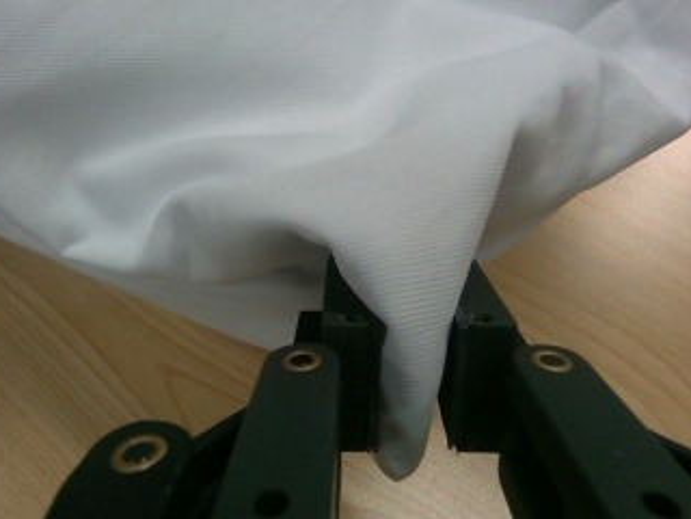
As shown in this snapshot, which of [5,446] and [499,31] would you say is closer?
[499,31]

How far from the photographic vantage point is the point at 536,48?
0.358 ft

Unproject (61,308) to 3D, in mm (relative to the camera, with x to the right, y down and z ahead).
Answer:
(-111, 19, 185)

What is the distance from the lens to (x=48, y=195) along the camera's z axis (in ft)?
0.361

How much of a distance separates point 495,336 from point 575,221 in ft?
0.666

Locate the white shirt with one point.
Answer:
(279, 120)

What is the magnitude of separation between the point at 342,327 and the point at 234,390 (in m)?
0.109

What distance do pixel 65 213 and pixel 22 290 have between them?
102 millimetres

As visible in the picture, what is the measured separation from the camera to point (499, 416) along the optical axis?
0.076 m

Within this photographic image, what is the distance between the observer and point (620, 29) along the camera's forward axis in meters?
0.129

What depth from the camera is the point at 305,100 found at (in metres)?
0.109

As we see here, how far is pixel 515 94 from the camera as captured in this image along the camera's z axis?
3.76 inches

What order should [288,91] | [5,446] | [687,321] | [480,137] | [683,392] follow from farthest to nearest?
[687,321]
[683,392]
[5,446]
[288,91]
[480,137]

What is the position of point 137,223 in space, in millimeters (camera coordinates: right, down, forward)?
(-48, -8, 108)

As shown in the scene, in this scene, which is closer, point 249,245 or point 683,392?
point 249,245

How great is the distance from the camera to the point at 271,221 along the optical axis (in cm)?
8.6

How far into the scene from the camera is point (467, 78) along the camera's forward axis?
101mm

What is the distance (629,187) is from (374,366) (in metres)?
0.260
